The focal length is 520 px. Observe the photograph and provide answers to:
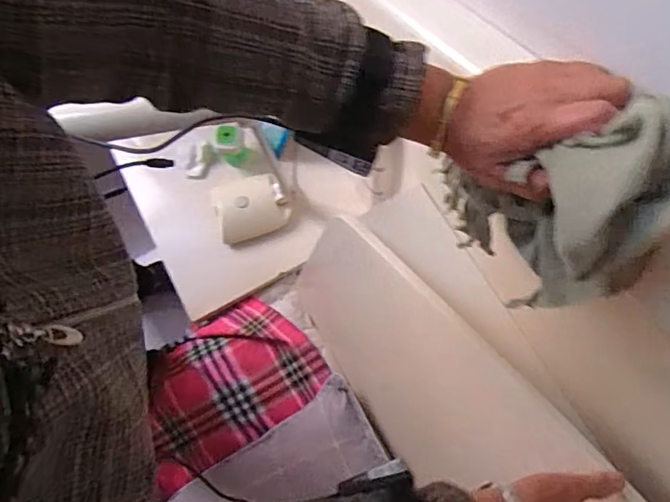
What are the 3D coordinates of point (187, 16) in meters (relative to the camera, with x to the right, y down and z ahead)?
(-0.086, -0.136, 0.301)

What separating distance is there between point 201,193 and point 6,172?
0.668 meters

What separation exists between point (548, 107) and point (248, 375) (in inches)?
25.76

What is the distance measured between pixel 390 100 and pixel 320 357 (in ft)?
1.860

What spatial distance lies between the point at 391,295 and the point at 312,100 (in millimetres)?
571

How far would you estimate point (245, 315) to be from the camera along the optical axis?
2.865 ft

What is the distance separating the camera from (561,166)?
317 millimetres

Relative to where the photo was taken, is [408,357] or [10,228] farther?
[408,357]

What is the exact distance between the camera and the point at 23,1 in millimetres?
252

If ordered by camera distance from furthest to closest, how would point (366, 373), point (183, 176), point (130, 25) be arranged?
point (183, 176)
point (366, 373)
point (130, 25)

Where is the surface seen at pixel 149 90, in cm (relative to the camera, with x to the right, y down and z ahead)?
(-11.6, -10.0, 32.5)

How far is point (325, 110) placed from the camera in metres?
0.349

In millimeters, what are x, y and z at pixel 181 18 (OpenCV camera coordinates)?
(-89, -134, 300)

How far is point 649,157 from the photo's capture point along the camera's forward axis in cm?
27.3

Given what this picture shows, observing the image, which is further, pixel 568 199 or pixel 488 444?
pixel 488 444

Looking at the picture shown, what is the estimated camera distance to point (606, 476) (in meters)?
0.452

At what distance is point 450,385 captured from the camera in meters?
0.818

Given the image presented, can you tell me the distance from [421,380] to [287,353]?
218 mm

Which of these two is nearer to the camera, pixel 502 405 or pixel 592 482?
pixel 592 482

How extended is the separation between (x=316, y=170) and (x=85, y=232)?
64.6 cm

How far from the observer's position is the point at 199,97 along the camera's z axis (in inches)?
13.29

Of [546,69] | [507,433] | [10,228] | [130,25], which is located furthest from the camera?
[507,433]

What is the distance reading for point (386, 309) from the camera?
34.44 inches
